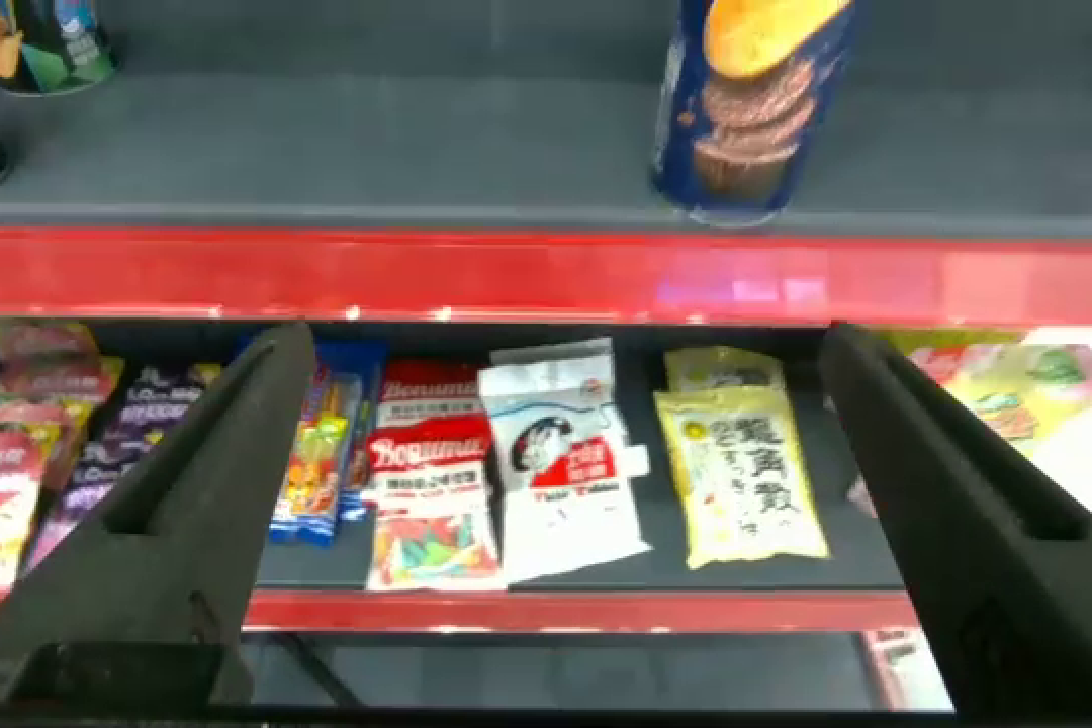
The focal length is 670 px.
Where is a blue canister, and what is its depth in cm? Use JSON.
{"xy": [747, 102], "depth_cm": 24.9}
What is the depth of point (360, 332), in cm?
76.4
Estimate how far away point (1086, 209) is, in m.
0.293
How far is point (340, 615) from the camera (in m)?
0.611
